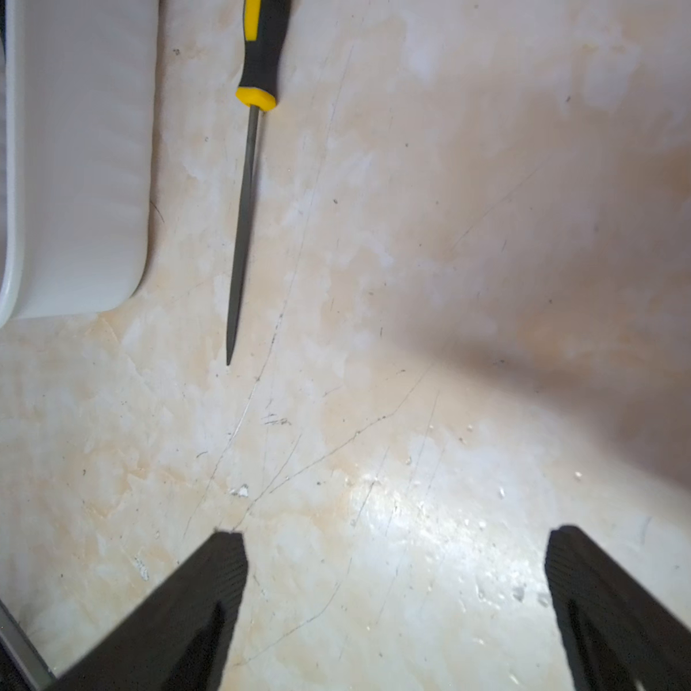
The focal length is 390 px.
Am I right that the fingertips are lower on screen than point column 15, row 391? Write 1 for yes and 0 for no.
1

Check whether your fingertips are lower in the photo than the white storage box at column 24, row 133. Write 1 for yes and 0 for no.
1

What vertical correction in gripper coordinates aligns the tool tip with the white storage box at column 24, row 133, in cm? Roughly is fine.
9 cm up

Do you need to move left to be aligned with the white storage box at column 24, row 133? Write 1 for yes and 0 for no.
1

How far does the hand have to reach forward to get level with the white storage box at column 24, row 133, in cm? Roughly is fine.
12 cm

